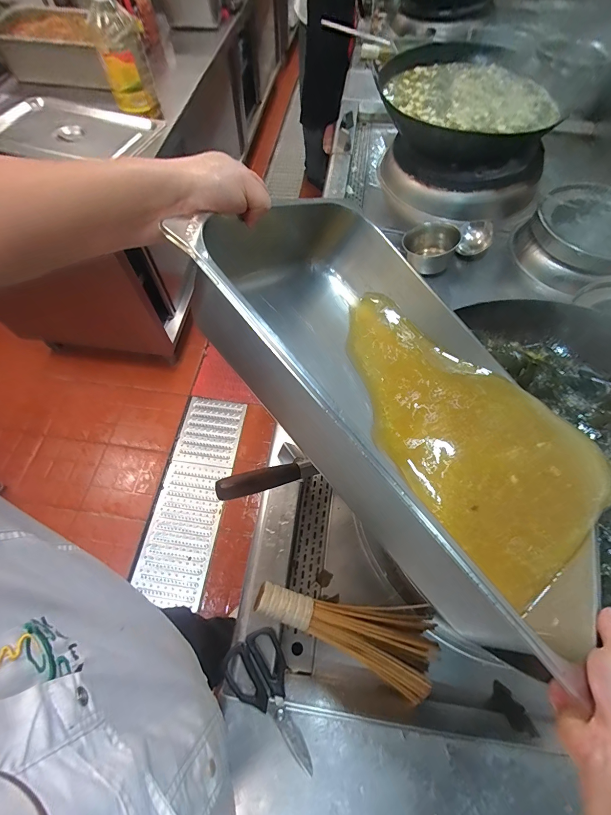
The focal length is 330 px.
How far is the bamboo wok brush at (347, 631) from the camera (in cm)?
53.8
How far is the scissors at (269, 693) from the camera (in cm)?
50.7
